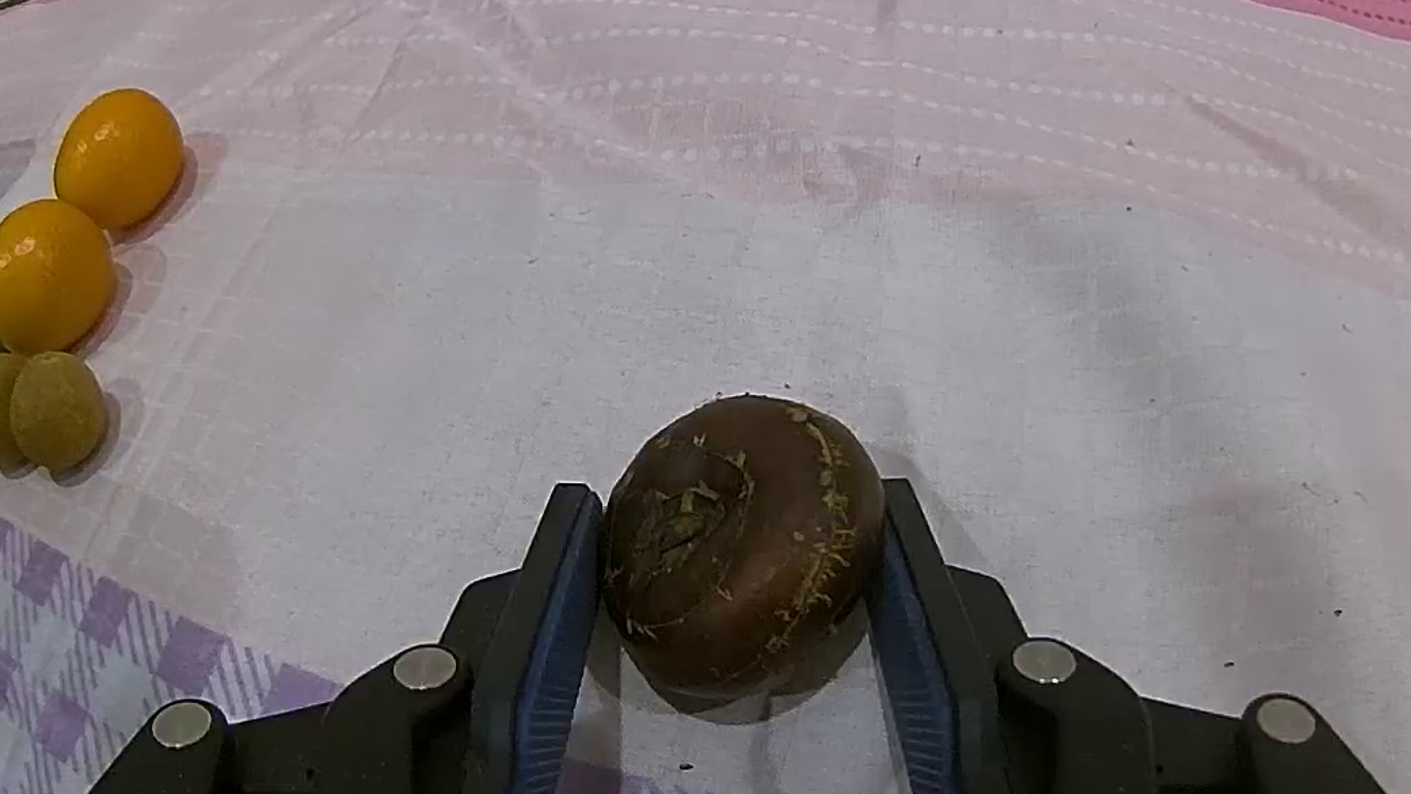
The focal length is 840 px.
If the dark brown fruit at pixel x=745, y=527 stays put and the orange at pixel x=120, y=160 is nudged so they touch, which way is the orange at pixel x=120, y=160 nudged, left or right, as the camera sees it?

right

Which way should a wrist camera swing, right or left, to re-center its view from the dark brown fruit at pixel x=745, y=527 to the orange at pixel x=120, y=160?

left

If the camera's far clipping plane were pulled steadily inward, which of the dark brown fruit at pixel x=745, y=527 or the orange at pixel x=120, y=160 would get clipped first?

the orange

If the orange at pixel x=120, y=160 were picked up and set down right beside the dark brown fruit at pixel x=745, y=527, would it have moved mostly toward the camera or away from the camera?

toward the camera

